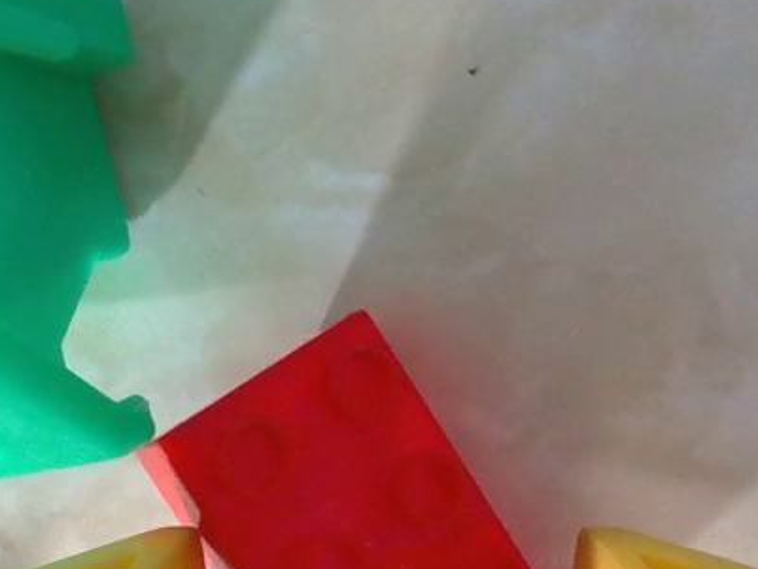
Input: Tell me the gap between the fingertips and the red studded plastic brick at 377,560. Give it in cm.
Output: 0.2 cm from the fingertips.
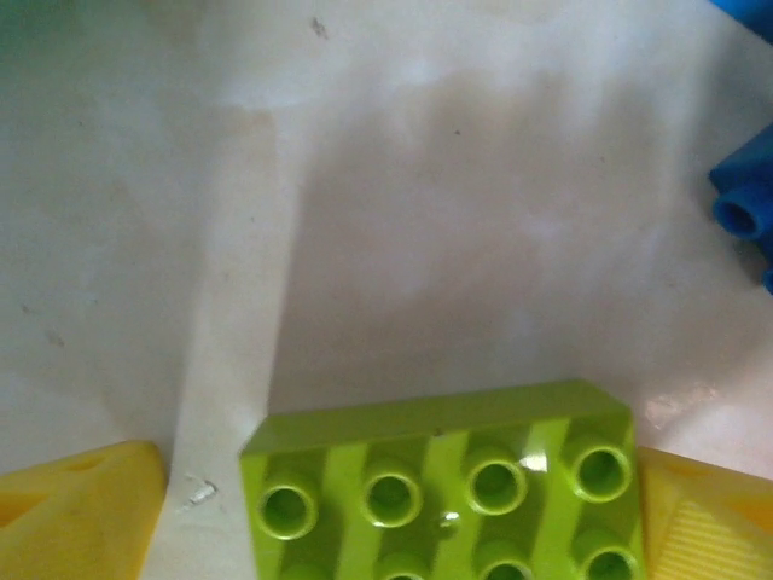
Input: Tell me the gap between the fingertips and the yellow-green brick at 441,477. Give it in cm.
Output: 2.2 cm from the fingertips.
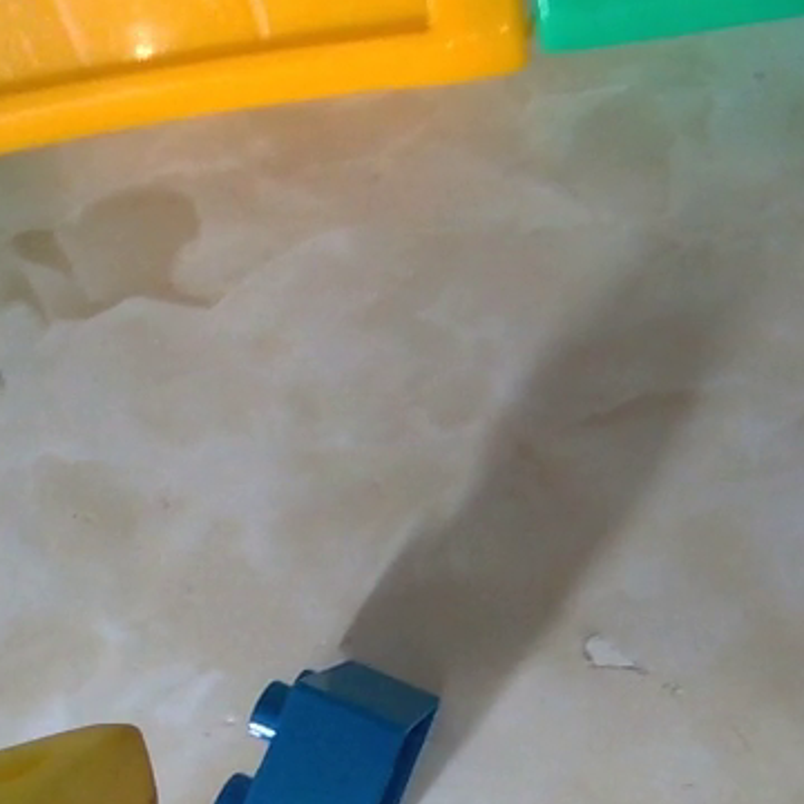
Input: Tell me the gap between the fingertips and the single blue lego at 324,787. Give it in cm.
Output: 5.5 cm from the fingertips.
